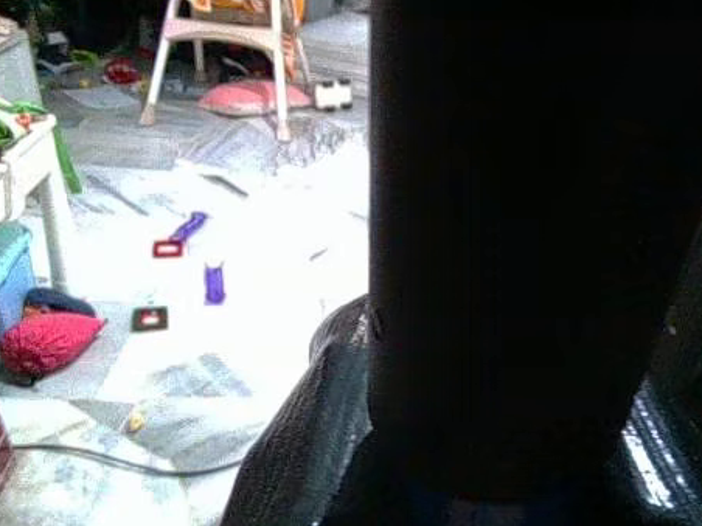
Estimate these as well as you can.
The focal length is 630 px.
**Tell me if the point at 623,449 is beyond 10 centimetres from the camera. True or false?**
false

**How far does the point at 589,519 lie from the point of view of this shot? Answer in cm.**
6.1 centimetres

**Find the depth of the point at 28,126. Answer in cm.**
126.3 centimetres

